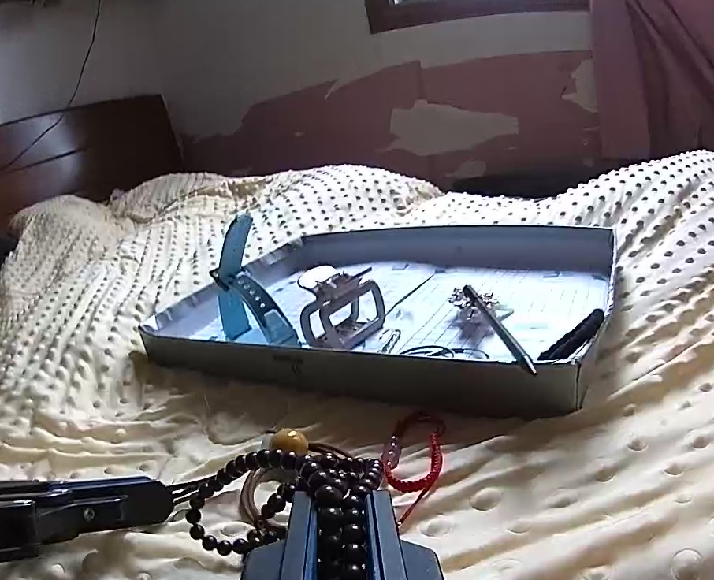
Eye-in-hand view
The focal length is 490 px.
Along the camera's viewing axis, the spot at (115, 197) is 50.8 inches out.
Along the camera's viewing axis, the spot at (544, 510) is 6.0 inches out.
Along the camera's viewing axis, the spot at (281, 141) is 62.7 inches out.
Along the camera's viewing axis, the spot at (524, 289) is 14.3 inches out.
